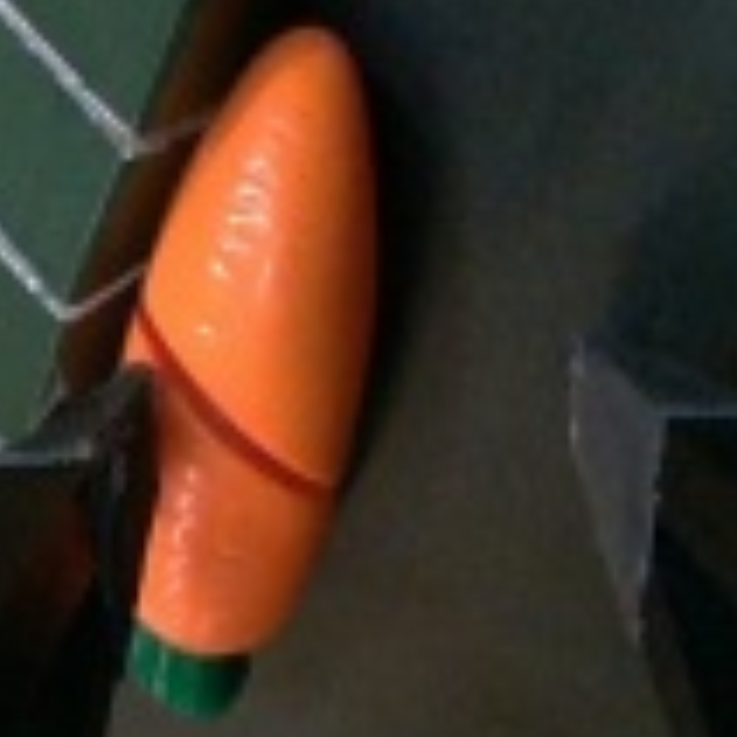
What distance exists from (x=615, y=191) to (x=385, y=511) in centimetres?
5.4

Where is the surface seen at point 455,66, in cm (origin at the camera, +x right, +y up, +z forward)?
(1.2, 3.2, 15.4)

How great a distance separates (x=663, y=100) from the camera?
14.3 centimetres

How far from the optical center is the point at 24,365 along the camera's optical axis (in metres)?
0.152

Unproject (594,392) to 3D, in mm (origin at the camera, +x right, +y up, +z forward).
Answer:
(28, -2, 140)

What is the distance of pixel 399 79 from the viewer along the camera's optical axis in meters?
0.158

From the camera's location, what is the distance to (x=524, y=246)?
0.513 feet

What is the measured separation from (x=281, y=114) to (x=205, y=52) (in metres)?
0.012

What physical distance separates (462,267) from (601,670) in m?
0.050

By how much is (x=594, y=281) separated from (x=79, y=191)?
7.1 centimetres

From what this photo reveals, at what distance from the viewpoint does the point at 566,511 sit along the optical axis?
163mm

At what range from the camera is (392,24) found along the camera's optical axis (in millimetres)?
156

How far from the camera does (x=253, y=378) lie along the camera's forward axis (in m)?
0.141

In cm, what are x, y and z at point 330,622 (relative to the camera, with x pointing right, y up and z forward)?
(-0.7, -3.2, 18.7)

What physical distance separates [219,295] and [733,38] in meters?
0.069

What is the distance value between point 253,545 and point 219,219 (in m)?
0.034

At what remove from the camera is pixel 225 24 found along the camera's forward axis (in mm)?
138

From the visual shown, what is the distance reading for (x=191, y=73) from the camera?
0.137 metres
